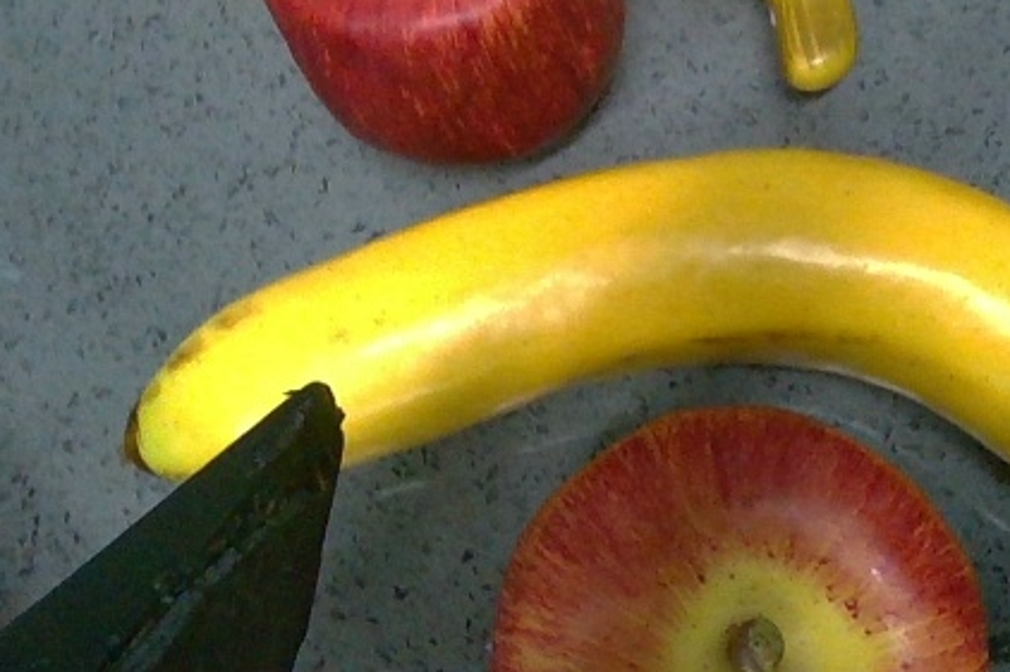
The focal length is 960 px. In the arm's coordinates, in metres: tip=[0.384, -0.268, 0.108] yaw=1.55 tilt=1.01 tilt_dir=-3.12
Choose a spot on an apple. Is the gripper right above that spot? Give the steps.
Apple: at (740, 584)
Where the gripper would land: (712, 464)
Offset right in the image ≈ 0.003 m
Offset up in the image ≈ -0.015 m
Image right, in the arm's axes = (cos(yaw), sin(yaw)) = (cos(1.55), sin(1.55)) = (0.021, 1.000)
Image up, in the arm's axes = (-sin(yaw), cos(yaw)) = (-1.000, 0.021)
Move = offset right × image right + offset up × image up = 0.003 × (0.021, 1.000) + (-0.015) × (-1.000, 0.021) = (0.015, 0.003) m
Target = tip + move = (0.384, -0.268) + (0.015, 0.003) = (0.399, -0.265) m
Distance to move = √(0.015² + 0.003²) = 0.015 m
Lined up (within 0.02 m)? 0.015 < 0.02, so yes
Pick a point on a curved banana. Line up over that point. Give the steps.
Curved banana: at (872, 269)
Where the gripper would land: (712, 464)
Offset right in the image ≈ 0.027 m
Offset up in the image ≈ 0.037 m
Image right, in the arm's axes = (cos(yaw), sin(yaw)) = (cos(1.55), sin(1.55)) = (0.021, 1.000)
Image up, in the arm's axes = (-sin(yaw), cos(yaw)) = (-1.000, 0.021)
Move = offset right × image right + offset up × image up = 0.027 × (0.021, 1.000) + 0.037 × (-1.000, 0.021) = (-0.036, 0.028) m
Target = tip + move = (0.384, -0.268) + (-0.036, 0.028) = (0.348, -0.240) m
Distance to move = √((-0.036)² + 0.028²) = 0.046 m
Lined up to begin with (within 0.02 m)? 0.046 ≥ 0.02, so no
